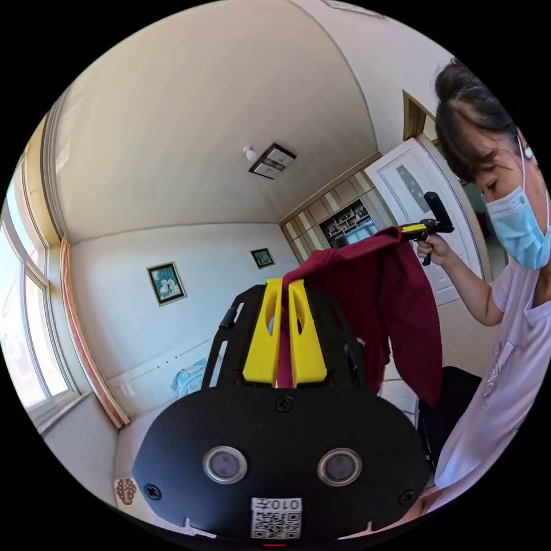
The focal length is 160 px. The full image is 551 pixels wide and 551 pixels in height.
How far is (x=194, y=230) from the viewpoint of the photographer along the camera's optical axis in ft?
8.36

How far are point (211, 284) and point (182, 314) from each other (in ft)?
2.21

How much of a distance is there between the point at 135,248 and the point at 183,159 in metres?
1.43

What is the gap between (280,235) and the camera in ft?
14.10

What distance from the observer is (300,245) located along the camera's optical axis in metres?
4.26

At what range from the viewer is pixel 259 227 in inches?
149.11

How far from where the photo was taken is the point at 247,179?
2116 millimetres

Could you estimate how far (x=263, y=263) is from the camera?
343.5cm

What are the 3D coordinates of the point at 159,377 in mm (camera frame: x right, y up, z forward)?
(-1389, -1139, 1390)

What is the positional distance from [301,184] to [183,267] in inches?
105.07

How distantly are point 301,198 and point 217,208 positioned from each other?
6.502 feet

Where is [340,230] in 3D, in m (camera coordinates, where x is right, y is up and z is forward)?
(1.606, 1.279, 3.774)

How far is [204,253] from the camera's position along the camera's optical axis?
255.1 centimetres

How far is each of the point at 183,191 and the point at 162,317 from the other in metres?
1.68

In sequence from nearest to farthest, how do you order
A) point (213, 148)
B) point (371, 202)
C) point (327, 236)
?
point (213, 148)
point (371, 202)
point (327, 236)

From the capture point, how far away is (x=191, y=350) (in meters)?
1.82

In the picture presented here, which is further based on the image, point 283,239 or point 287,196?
point 283,239

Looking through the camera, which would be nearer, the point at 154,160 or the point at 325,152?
the point at 154,160

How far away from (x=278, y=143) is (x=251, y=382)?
238.5cm

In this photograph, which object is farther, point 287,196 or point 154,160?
point 287,196

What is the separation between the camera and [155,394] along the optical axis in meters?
1.25

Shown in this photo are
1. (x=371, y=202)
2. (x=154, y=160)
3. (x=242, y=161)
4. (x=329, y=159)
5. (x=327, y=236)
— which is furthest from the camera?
(x=327, y=236)

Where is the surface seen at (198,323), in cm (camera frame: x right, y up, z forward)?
(-111.0, -60.2, 207.4)
